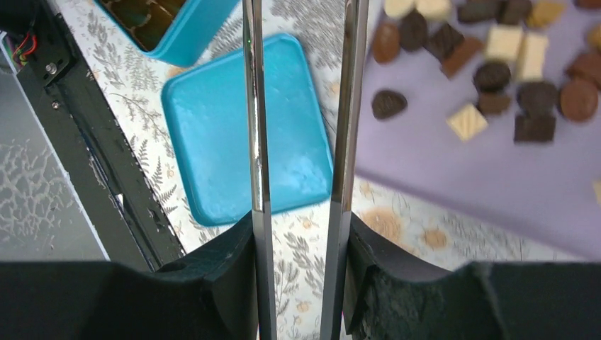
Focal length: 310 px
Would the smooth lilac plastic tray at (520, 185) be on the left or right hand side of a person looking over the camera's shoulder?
right
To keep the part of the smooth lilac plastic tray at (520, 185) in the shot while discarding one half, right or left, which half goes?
left
